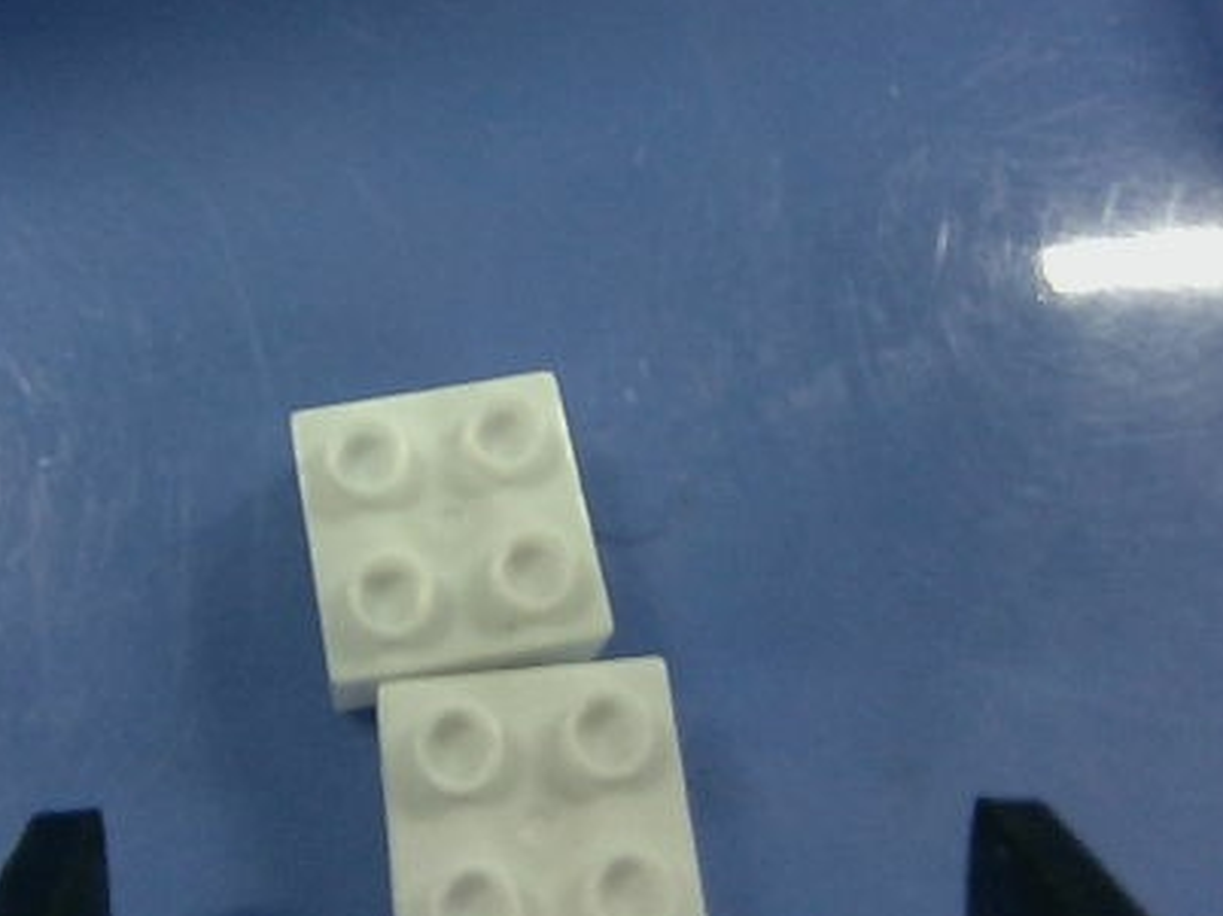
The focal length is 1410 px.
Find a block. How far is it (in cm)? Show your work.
Location: (536, 807)
Edge pixels: (389, 845), (689, 812)
Apparent size = √((689 - 389)² + (845 - 812)²) = 302 px
Physical size ≈ 3.1 cm
Distance = focal length · physical size / apparent size = 1410 · 3.1 / 302 = 14.5 cm
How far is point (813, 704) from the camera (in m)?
0.17
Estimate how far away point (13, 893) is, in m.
0.13
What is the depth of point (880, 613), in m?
0.17
